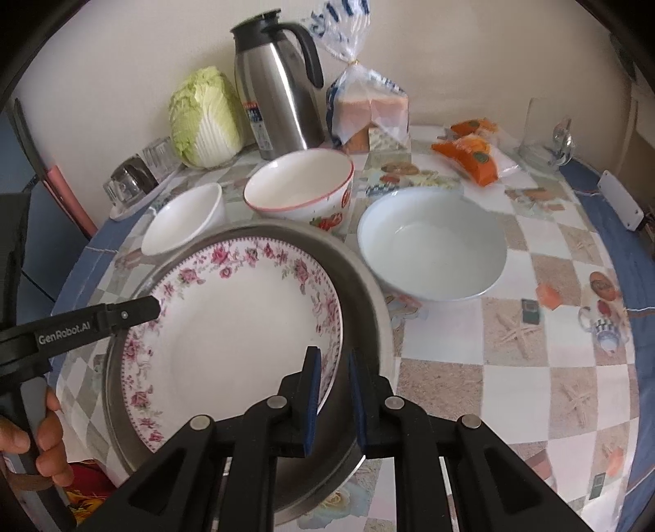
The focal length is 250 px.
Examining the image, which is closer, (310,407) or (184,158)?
(310,407)

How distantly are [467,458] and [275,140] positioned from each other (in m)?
0.455

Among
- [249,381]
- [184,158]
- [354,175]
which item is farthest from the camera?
[184,158]

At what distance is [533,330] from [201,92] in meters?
0.561

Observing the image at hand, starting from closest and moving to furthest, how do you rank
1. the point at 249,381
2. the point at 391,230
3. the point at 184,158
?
the point at 249,381 → the point at 391,230 → the point at 184,158

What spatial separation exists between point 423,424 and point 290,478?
0.288 feet

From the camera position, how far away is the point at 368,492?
0.128 meters

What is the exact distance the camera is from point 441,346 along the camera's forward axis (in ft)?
0.583

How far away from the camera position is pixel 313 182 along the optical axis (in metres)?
0.283

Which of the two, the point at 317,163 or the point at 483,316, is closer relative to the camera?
the point at 483,316

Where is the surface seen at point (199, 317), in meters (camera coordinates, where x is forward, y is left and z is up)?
(0.197, 0.116, -0.025)

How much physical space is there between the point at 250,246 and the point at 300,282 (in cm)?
5.7

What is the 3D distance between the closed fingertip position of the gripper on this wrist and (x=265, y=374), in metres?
0.064

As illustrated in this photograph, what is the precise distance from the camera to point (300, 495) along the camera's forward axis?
9.0 cm

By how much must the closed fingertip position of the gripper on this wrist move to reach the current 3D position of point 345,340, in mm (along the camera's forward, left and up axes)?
(12, -6, 7)

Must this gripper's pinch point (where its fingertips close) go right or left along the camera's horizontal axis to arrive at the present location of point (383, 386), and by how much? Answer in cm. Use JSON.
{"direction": "right", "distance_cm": 1.8}

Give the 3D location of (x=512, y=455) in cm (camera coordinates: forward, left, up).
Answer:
(4.5, -5.1, -4.7)

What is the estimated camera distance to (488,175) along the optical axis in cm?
25.2

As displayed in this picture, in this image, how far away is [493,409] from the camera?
14.1 centimetres

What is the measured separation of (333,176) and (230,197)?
0.613 ft

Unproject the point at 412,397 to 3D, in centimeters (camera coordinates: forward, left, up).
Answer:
(16.2, -5.7, -7.8)

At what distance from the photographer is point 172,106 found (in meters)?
0.297

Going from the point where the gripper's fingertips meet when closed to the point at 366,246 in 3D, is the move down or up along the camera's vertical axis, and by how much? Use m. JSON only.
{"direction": "up", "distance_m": 0.067}

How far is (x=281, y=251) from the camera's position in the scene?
192 millimetres

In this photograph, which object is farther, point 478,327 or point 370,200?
point 370,200

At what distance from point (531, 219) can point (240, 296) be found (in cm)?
33.3

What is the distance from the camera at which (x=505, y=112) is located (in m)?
0.315
